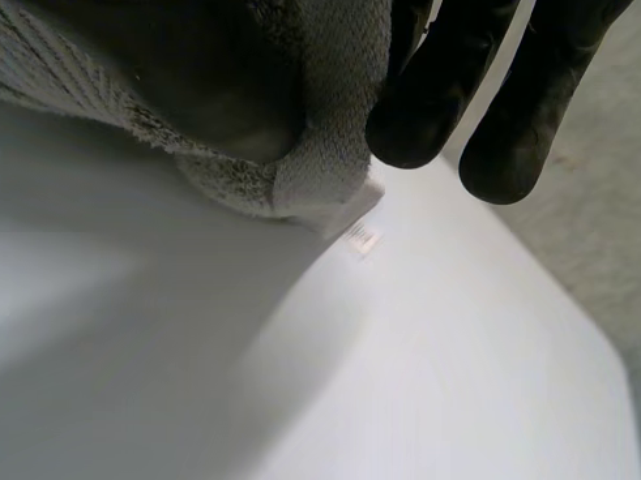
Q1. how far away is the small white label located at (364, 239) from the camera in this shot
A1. 371 mm

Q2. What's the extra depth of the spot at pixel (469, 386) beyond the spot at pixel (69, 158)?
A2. 105 mm

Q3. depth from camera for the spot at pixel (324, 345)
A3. 268 mm

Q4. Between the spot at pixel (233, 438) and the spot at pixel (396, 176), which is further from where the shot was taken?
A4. the spot at pixel (396, 176)

